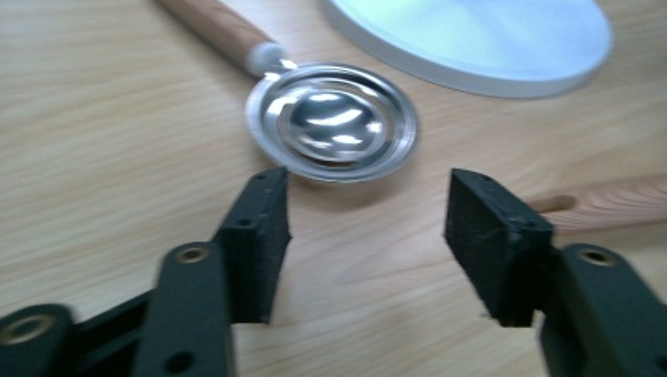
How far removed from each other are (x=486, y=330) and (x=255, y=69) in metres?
0.147

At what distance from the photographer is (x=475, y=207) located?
0.084 meters

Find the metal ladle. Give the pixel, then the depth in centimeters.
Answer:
(331, 121), 15.2 centimeters

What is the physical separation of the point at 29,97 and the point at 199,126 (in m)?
0.076

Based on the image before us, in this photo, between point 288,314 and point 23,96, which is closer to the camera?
point 288,314

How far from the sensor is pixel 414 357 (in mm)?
112

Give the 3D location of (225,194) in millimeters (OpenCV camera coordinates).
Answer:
(-43, 3, 137)

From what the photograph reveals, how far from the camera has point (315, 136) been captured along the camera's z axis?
5.79 inches

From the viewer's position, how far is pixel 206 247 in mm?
71

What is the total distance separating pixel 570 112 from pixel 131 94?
23.3cm

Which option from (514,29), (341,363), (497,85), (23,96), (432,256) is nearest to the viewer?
(341,363)

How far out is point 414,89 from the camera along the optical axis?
189mm

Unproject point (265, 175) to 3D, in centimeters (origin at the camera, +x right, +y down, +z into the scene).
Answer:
(-1.9, -0.3, 9.5)

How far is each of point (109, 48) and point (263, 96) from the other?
0.311 feet

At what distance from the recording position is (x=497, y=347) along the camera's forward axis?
117 mm

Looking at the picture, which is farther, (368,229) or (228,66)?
(228,66)

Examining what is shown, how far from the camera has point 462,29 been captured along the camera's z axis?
213mm

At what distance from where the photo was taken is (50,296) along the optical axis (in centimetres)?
10.9
